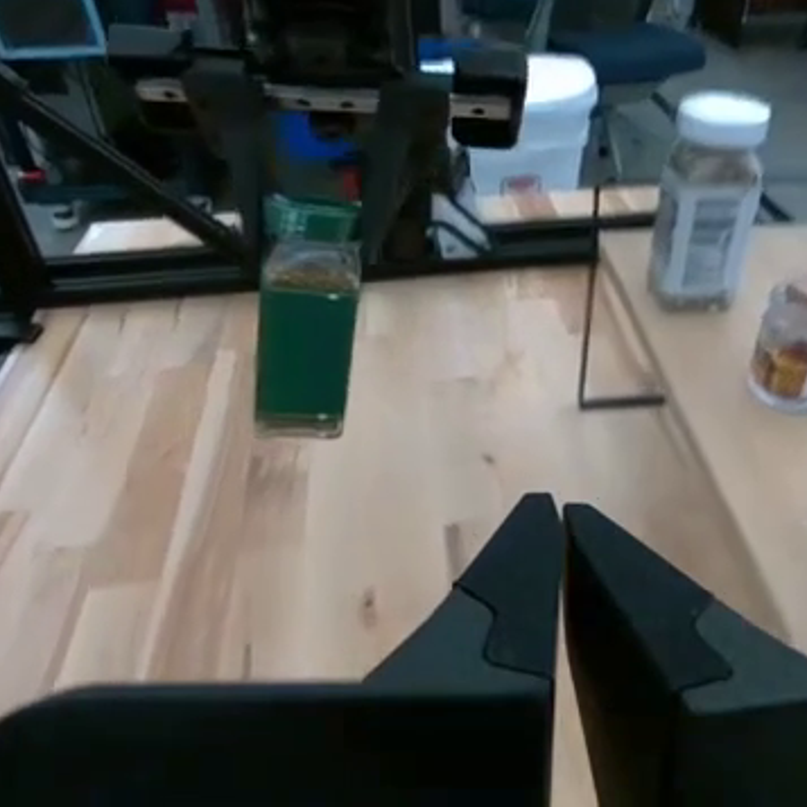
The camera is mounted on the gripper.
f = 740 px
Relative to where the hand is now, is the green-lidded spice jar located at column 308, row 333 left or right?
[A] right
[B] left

B

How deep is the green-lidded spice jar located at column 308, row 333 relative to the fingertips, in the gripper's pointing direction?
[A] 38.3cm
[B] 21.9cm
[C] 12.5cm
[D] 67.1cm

B

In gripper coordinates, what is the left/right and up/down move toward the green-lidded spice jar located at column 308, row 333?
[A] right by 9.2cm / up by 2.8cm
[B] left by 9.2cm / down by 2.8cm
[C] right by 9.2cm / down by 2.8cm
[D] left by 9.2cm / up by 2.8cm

B

